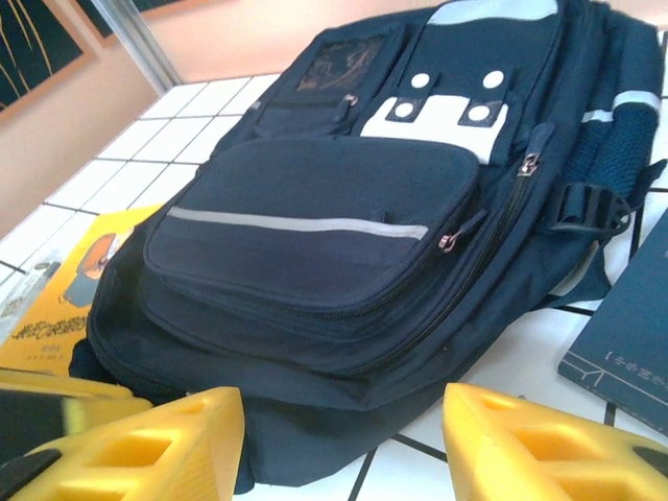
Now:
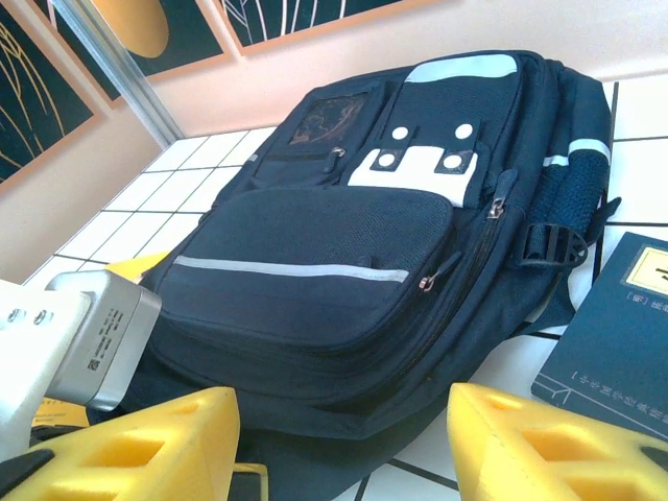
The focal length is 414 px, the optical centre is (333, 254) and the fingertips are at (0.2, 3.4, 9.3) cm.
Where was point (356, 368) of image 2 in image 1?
[364, 332]
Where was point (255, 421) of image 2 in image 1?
[250, 388]
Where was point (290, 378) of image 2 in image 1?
[290, 341]
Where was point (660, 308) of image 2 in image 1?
out of view
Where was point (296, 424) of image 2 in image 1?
[295, 392]
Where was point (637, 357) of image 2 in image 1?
out of view
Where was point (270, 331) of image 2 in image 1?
[271, 289]
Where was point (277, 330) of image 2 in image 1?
[278, 288]
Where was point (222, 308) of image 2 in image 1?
[219, 263]
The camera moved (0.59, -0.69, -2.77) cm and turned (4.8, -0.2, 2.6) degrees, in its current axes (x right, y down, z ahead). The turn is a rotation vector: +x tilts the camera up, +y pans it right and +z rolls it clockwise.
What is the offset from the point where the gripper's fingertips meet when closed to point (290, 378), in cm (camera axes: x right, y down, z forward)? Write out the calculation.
Same point in image 1: (290, 341)
Lens distortion: small
Without the rotation = (290, 341) rotated by (-4.8, 0.2, -2.6) degrees = (295, 380)
Disparity in x = 295 - 290 = 5 px, too small to triangulate
Depth ≈ 23.7 cm
Right of the camera = (x - centre x) * depth / focal length = (290 - 333) * 23.7 / 414 = -2.5 cm
Down from the camera = (y - centre y) * depth / focal length = (378 - 254) * 23.7 / 414 = 7.1 cm
From the fingertips = (right, down, depth) - fingertips = (-2.5, 7.1, 23.7) - (0.2, 3.4, 9.3) = (-2.7, 3.7, 14.4) cm
Between the fingers? no
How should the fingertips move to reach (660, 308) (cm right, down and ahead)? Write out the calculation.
Same point in image 1: out of view, so can't triangulate
Depth ≈ 22.5 cm
Right of the camera ≈ 18.0 cm
Down from the camera ≈ 3.0 cm
From the fingertips = (right, down, depth) - fingertips = (18.0, 3.0, 22.5) - (0.2, 3.4, 9.3) = (17.8, -0.4, 13.2) cm
Between the fingers? no
